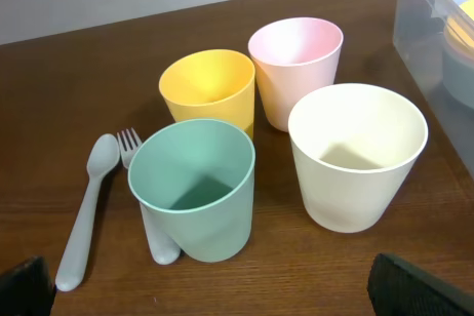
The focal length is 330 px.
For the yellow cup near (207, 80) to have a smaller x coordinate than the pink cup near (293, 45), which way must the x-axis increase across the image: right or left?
right
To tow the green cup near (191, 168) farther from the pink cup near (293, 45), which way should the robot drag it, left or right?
left
